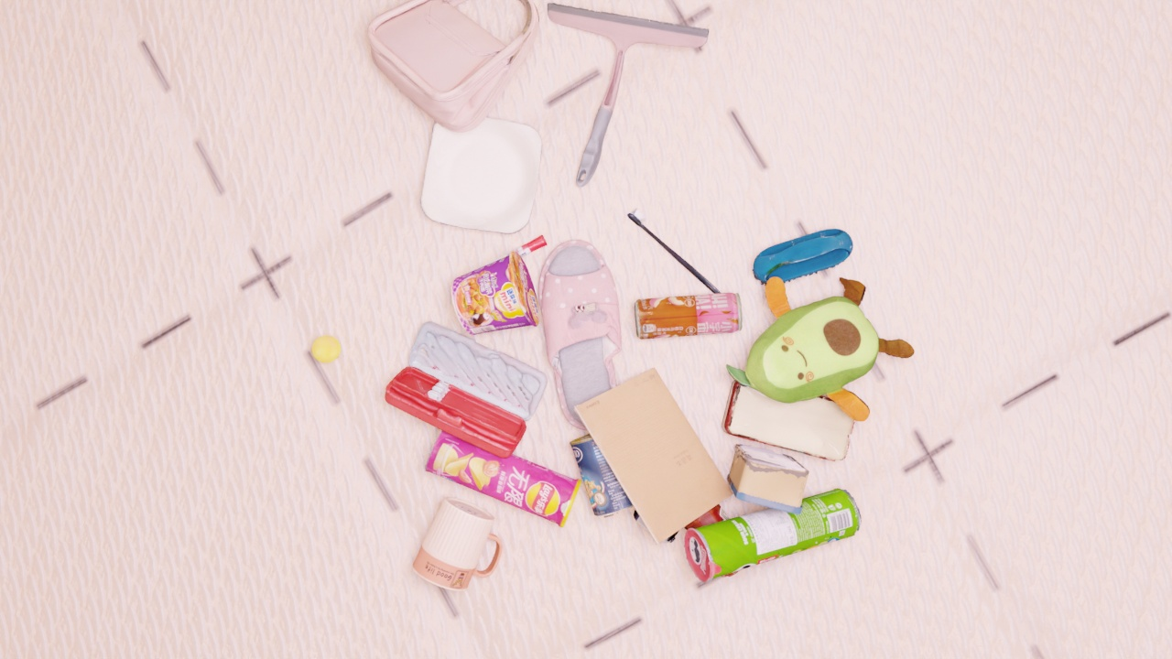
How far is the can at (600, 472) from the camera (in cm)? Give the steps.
Opposite edges: (583, 436), (614, 513)
True size across the view: about 11.7 cm
Size in pixels = sqrt((614 - 583)^2 + (513 - 436)^2) = 83 px
Focal length: about 840 px
Distance = focal length * true size / size in pixels = 840 * 11.7 / 83 = 118.4 cm
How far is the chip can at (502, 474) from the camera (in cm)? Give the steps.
Opposite edges: (433, 446), (573, 504)
True size across the view: about 21.3 cm
Size in pixels = sqrt((573 - 433)^2 + (504 - 446)^2) = 152 px
Distance = focal length * true size / size in pixels = 840 * 21.3 / 152 = 117.7 cm
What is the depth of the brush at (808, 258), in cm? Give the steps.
Opposite edges: (753, 272), (852, 241)
True size across the view: about 14.5 cm
Size in pixels = sqrt((852 - 753)^2 + (272 - 241)^2) = 104 px
Distance = focal length * true size / size in pixels = 840 * 14.5 / 104 = 117.1 cm
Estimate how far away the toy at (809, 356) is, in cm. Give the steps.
Opposite edges: (765, 284), (914, 352)
True size across the view: about 22.2 cm
Size in pixels = sqrt((914 - 765)^2 + (352 - 284)^2) = 164 px
Distance = focal length * true size / size in pixels = 840 * 22.2 / 164 = 113.7 cm
